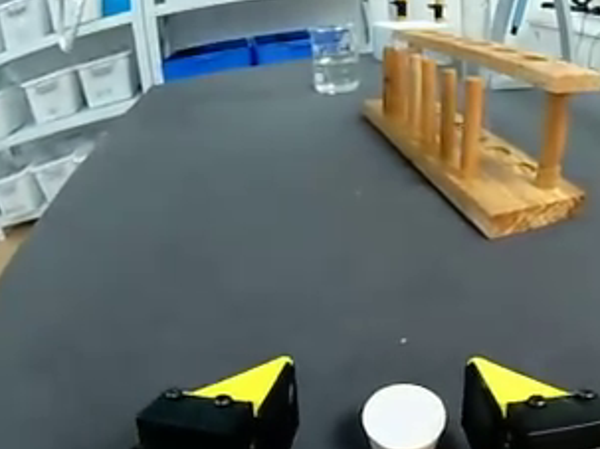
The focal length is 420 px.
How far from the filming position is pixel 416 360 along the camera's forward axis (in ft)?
0.46

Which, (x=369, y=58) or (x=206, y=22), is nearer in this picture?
(x=369, y=58)

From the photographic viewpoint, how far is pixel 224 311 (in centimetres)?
18.2

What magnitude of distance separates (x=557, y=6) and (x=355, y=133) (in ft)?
1.18

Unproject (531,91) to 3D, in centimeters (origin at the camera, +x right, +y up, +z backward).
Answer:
(28.6, 17.0, -44.9)

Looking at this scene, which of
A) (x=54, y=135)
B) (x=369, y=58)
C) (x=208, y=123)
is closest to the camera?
(x=208, y=123)

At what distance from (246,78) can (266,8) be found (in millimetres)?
1815

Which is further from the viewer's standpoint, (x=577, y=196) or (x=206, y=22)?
(x=206, y=22)

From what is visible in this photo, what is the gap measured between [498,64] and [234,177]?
0.20 metres

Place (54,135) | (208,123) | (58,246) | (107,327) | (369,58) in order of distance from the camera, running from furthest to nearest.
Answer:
(54,135)
(369,58)
(208,123)
(58,246)
(107,327)

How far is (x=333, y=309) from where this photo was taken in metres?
0.17

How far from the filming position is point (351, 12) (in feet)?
7.38

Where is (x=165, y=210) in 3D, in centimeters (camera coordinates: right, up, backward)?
(-9.3, 0.9, -27.8)

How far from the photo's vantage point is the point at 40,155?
2.03 meters

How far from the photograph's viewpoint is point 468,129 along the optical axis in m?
0.22

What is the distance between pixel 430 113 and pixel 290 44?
1.64 meters

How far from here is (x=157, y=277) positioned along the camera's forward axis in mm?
211

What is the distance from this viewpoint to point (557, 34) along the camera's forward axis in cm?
224.2

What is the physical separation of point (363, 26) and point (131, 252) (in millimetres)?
2422

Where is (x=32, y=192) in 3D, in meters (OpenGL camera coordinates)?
(-1.460, 0.154, -1.915)

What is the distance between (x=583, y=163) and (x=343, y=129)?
211mm

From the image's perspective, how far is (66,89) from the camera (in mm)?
1765

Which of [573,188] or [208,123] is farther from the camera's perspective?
[208,123]
